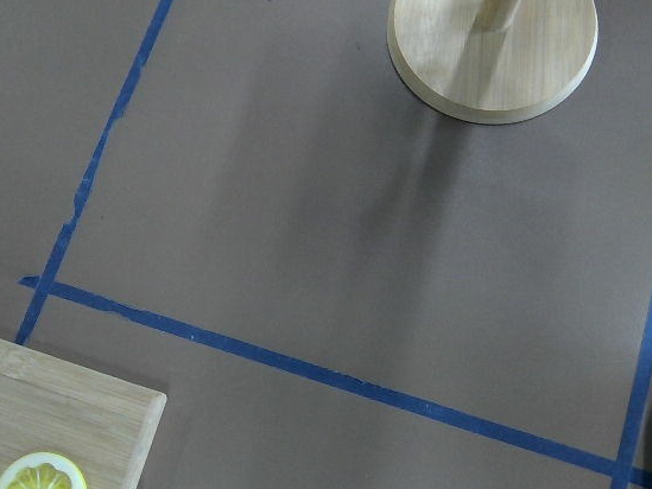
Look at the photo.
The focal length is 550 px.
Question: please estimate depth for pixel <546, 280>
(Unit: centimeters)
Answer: 36.5

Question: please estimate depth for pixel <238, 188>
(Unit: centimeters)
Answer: 39.3

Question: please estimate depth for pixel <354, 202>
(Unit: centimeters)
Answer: 38.5

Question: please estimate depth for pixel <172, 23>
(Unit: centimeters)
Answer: 42.5

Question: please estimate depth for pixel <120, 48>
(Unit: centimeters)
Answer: 42.3

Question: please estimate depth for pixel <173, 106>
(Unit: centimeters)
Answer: 41.0

